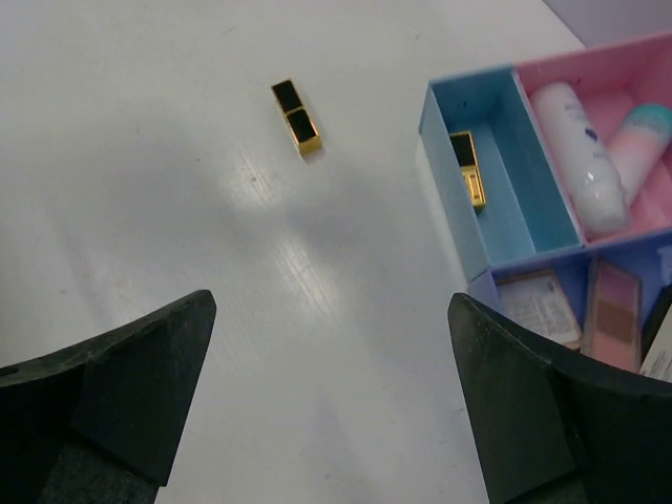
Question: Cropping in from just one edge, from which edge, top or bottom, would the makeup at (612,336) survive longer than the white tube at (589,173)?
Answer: top

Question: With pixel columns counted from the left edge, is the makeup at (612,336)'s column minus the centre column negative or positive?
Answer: positive

